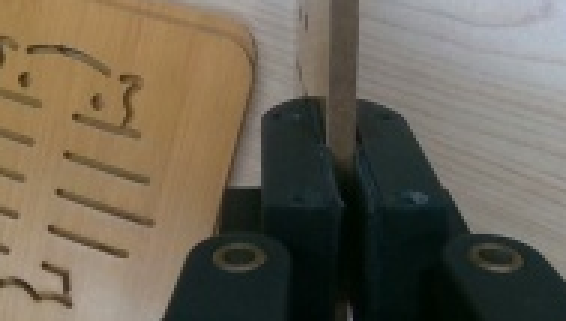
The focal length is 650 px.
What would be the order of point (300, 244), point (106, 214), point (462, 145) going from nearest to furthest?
point (300, 244) < point (462, 145) < point (106, 214)

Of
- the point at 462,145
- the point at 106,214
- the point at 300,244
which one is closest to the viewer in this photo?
the point at 300,244

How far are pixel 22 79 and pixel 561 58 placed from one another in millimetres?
195

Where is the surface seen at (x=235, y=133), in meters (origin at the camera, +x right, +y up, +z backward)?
(-0.017, 0.010, -0.232)

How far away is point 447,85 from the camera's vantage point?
8.73 inches

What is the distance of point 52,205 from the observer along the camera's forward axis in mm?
250

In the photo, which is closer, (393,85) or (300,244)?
(300,244)

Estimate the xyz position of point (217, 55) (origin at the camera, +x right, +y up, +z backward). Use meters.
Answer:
(-0.023, 0.037, -0.229)

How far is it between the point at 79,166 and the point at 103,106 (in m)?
0.03

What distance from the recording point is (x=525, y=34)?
8.44 inches

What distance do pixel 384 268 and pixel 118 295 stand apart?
19.1 cm

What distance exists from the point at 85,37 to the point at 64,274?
0.299ft

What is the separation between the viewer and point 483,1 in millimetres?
216

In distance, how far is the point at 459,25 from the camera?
218 millimetres

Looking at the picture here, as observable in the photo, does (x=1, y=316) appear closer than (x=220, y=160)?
No

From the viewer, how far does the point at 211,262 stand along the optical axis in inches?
2.87

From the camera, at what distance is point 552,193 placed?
221 mm

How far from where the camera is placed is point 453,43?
220 millimetres

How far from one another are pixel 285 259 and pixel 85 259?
194 mm

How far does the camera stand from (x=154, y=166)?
0.785ft

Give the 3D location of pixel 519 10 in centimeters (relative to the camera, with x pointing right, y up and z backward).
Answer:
(7.8, 5.0, -21.4)

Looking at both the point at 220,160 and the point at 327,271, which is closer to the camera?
the point at 327,271

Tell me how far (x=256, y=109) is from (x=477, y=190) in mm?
82
